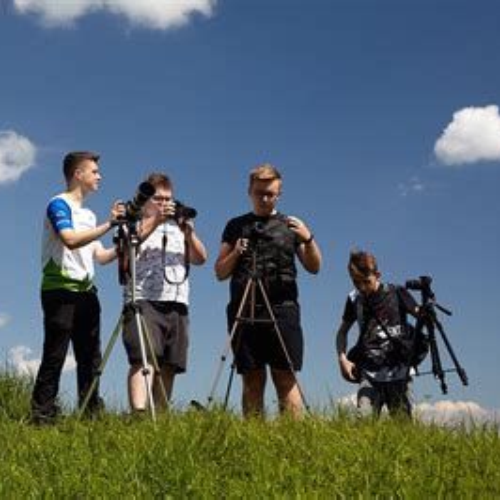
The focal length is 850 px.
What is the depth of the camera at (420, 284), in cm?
860.2
